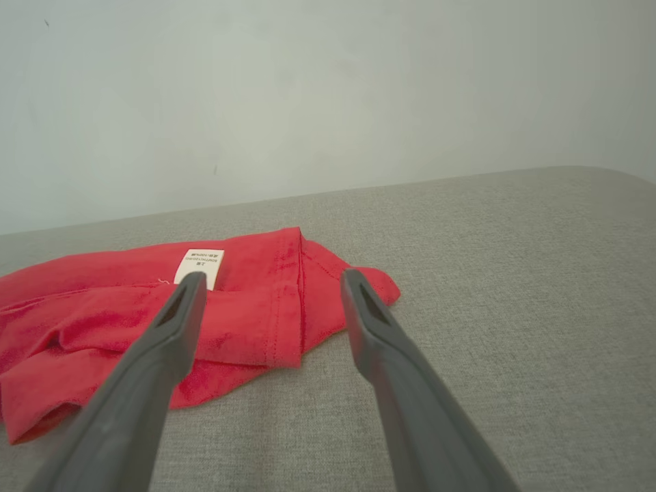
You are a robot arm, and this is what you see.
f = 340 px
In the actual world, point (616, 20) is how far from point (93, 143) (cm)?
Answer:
Around 76.5 centimetres.
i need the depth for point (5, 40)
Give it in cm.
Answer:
Around 40.5 centimetres.
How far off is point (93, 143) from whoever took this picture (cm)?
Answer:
Around 49.1 centimetres.
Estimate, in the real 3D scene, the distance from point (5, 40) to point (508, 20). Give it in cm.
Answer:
Around 69.5 centimetres.
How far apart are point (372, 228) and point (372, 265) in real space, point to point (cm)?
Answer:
Around 5.7 centimetres.
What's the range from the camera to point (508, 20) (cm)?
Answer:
Around 45.5 centimetres.
